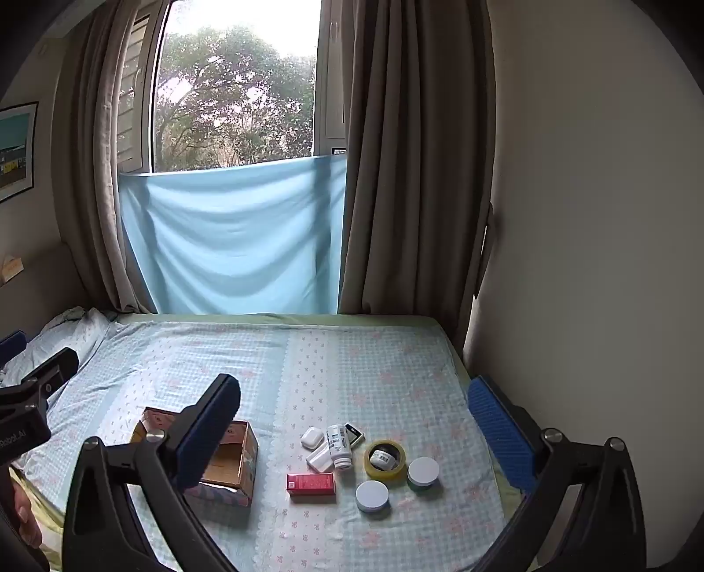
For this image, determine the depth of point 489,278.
94.7 cm

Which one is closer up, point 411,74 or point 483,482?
point 483,482

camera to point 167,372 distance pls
76.7 cm

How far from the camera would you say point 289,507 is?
45.2 cm

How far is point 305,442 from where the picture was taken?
60.1 cm

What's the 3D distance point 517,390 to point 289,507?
76.1 cm

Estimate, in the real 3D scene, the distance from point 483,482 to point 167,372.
102.0 cm

